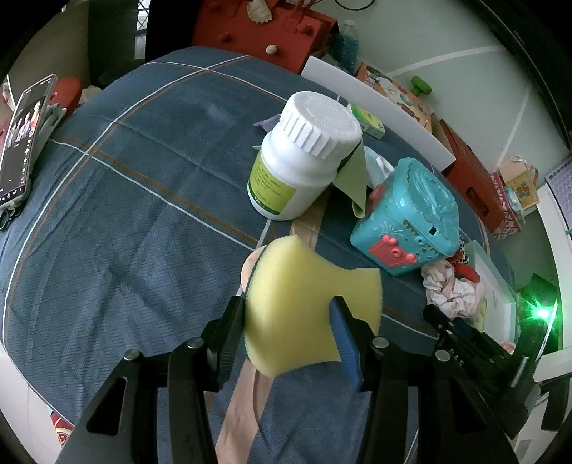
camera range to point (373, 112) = 382 mm
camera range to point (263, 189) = 161 mm
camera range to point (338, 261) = 197 mm
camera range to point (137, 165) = 158 mm
